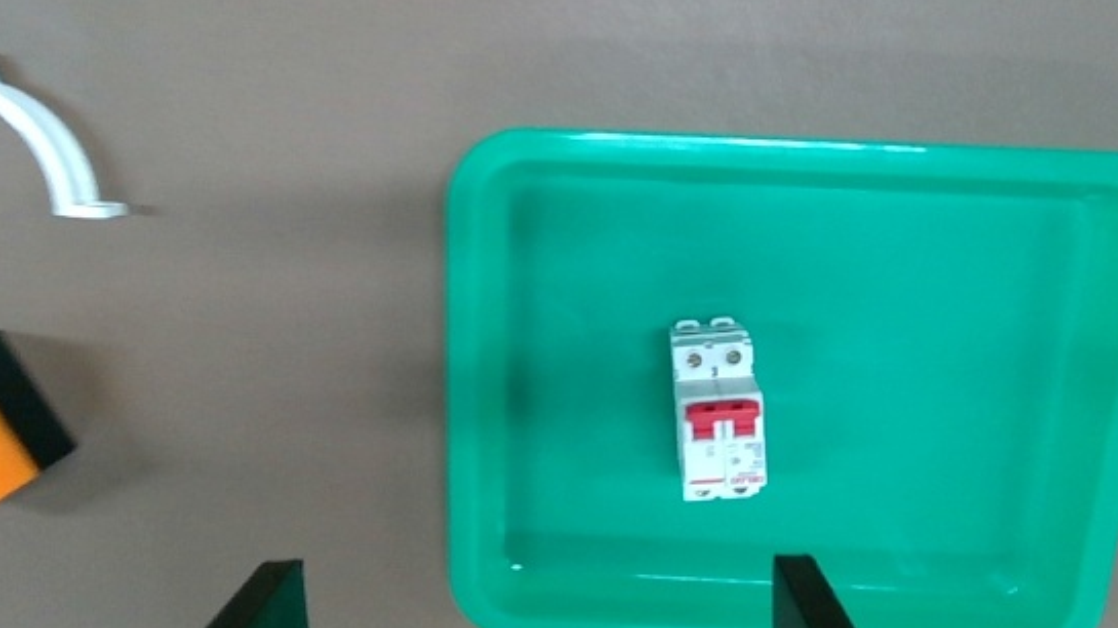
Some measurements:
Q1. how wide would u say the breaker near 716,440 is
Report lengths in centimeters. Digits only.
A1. 3.6

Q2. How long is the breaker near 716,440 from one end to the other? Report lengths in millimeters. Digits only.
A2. 87

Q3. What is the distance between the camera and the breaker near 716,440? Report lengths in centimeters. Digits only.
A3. 34.3

